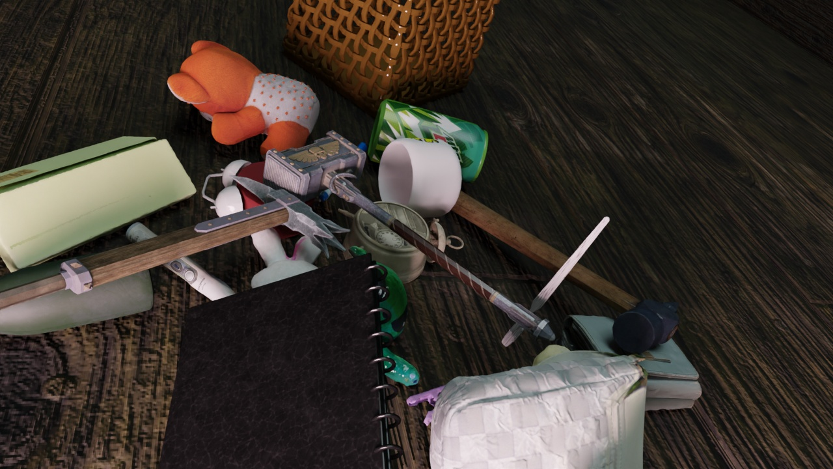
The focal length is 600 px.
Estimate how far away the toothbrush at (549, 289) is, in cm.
55.7
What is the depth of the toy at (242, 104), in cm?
73.9
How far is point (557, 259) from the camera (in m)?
0.66
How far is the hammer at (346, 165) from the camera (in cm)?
57.7
